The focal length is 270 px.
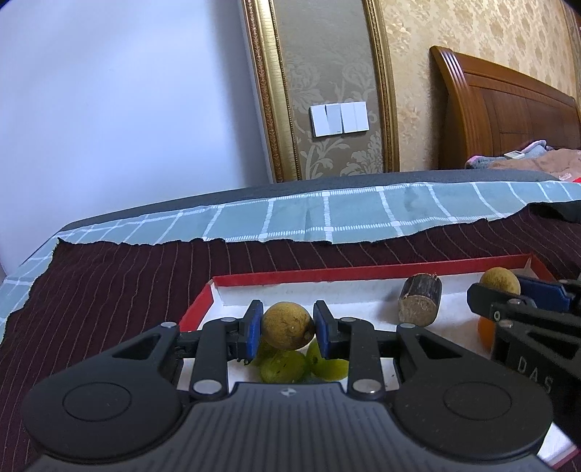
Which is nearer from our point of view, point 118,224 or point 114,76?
point 118,224

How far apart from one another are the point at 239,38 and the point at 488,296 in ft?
2.726

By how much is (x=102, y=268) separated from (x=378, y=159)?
0.788 m

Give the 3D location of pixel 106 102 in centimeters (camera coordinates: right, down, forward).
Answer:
(-55.5, -42.6, 61.4)

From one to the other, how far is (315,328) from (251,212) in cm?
32.4

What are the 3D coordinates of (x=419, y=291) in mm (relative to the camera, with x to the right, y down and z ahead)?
(98, 37, 183)

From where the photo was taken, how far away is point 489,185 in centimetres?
38.9

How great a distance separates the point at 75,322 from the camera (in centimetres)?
24.9

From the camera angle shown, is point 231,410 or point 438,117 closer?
point 231,410

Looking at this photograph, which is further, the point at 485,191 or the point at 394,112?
the point at 394,112

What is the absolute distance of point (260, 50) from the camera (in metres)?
0.567

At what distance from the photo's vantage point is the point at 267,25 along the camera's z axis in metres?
0.535

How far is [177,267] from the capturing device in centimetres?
32.2

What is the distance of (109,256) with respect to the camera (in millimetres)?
378

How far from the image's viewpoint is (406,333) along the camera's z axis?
3.44 inches

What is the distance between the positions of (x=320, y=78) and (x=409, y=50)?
0.384m

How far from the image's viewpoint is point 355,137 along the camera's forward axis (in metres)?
0.747
